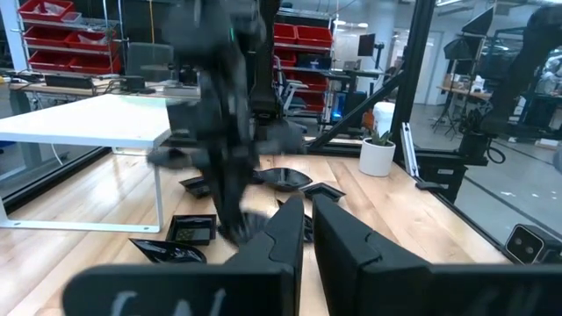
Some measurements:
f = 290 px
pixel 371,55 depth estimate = 3.31 m.
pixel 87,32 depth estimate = 3.11 m.
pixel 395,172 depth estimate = 0.70 m.
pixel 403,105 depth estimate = 0.74 m.
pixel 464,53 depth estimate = 3.30 m.
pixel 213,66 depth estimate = 0.27 m.
